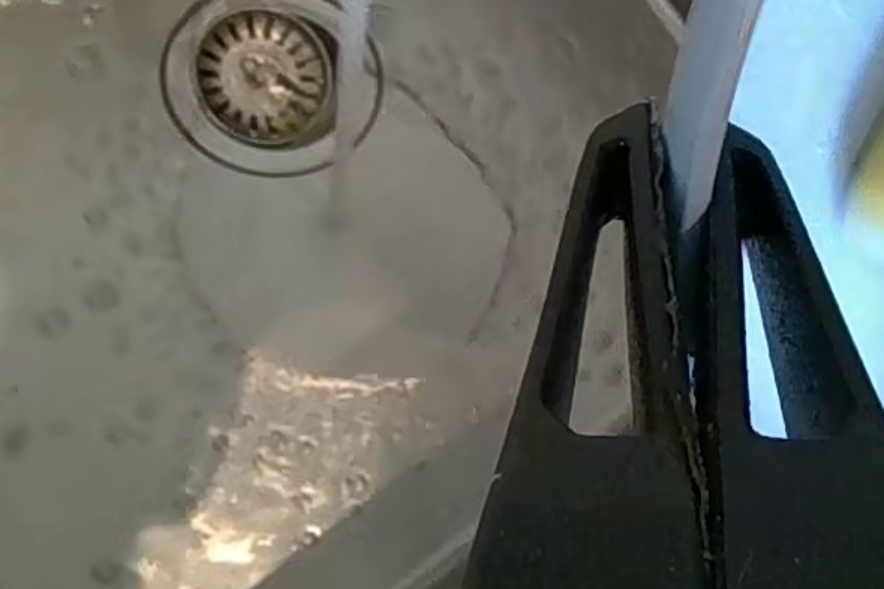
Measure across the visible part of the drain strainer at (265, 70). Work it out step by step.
Physical span ≈ 8.3 cm
Endpoints: (265, 9), (265, 147)
Apparent span = 147 − 9 = 138 px
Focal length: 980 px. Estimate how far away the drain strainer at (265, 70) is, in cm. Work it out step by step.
Distance from the camera = focal length × physical span ÷ apparent span = 980 × 8.3 ÷ 138 = 58.9 cm
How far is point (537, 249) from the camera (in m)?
0.578
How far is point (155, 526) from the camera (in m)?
0.470
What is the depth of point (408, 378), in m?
0.532
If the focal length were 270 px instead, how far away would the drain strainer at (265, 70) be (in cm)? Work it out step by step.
Distance from the camera = focal length × physical span ÷ apparent span = 270 × 8.3 ÷ 138 = 16.2 cm
